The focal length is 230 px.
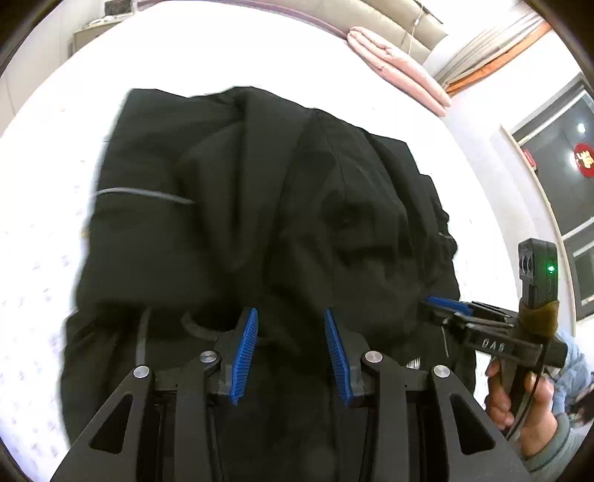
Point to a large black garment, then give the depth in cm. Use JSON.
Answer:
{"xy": [259, 222], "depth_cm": 14.3}

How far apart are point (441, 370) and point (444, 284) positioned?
0.284 meters

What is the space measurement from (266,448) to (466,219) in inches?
31.17

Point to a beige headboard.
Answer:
(390,22)

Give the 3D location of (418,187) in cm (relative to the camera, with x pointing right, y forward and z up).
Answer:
(14.5, 23.1, 7.7)

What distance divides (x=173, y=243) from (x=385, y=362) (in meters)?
0.135

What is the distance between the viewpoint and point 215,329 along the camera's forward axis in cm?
15.8

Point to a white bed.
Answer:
(44, 241)

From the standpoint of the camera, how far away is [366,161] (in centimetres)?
18.5

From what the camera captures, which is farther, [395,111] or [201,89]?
[395,111]

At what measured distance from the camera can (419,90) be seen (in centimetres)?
84.0

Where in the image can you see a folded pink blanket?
[393,62]

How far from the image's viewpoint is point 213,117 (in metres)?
0.184

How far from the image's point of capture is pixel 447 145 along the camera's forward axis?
831 millimetres

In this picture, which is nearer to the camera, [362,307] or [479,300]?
[362,307]

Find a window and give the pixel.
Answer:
(564, 178)

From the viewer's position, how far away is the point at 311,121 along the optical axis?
18.6cm

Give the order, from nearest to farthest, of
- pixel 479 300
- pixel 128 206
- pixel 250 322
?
1. pixel 250 322
2. pixel 128 206
3. pixel 479 300

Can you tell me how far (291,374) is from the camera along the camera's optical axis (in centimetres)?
17.9

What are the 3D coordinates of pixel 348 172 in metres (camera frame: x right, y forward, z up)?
(0.041, 0.163, 0.060)

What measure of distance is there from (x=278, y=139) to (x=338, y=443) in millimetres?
278

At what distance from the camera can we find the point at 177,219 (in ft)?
0.463
